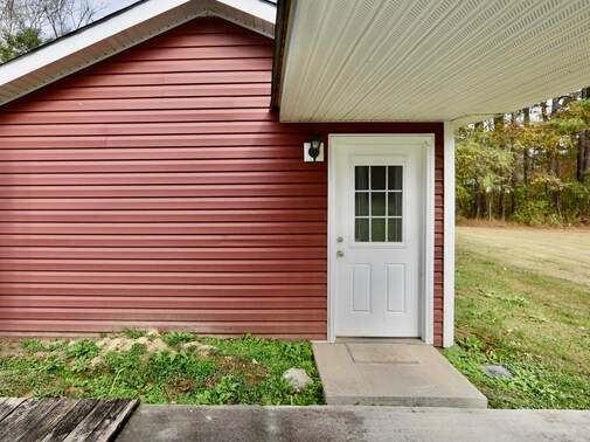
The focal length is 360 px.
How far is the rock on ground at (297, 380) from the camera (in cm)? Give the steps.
Opposite edges: (289, 368), (304, 389)
True size ~ 20.1 cm
Apparent size = sqrt((304 - 289)**2 + (389 - 368)**2) = 26 px
Depth = focal length * true size / apparent size = 360 * 20.1 / 26 = 278.3 cm
